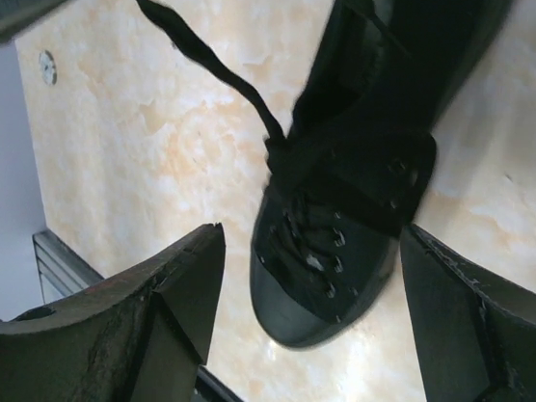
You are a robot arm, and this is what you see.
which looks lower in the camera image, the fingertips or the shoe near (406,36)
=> the fingertips
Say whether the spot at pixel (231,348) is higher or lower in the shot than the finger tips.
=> lower
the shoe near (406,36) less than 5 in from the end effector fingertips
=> yes
